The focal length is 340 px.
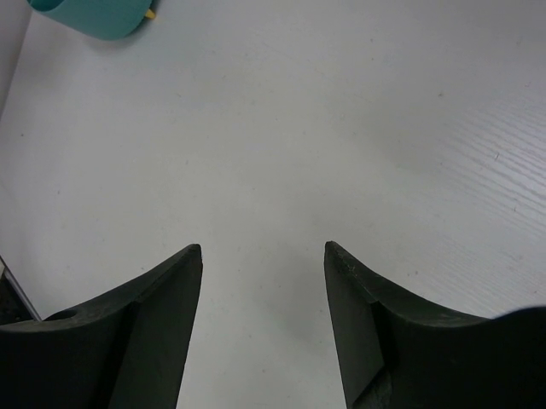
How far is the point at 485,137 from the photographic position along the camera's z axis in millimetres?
241

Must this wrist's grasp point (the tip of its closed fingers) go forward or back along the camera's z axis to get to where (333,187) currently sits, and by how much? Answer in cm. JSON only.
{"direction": "forward", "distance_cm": 14.8}

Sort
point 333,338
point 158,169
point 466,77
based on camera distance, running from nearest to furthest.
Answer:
point 466,77
point 333,338
point 158,169

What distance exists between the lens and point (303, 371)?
1.014 ft

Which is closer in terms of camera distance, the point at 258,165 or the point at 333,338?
the point at 333,338

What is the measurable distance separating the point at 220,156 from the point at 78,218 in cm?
27.3

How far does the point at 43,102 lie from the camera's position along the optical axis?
1.769ft

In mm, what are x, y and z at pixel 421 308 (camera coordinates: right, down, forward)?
(34, 23, 77)

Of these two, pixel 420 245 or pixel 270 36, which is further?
pixel 270 36

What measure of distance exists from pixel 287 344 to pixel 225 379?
89 mm

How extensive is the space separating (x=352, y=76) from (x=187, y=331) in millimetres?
250

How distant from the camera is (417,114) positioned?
0.264m

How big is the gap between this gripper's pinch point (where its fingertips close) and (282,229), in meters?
0.172

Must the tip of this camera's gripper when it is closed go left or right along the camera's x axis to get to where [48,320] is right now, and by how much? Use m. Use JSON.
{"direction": "left", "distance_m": 0.043}

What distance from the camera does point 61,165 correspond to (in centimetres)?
51.0

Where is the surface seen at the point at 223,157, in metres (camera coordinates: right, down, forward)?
(-0.054, -0.053, 0.357)

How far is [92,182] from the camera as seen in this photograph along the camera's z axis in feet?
1.548

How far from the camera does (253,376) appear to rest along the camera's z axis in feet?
1.100

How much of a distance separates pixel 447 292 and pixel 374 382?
0.208m

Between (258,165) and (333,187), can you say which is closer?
(333,187)

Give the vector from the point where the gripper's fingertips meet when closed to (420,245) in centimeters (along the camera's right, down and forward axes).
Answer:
(11.8, 1.1, 11.2)

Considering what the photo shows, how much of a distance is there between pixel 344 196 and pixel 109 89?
0.361m

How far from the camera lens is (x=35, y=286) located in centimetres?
54.6

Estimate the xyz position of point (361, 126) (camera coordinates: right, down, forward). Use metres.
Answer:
(0.073, -0.068, 0.286)

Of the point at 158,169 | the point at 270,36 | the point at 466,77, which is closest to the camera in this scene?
the point at 466,77

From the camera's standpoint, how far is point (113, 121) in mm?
450

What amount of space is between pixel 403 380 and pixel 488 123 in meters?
0.240
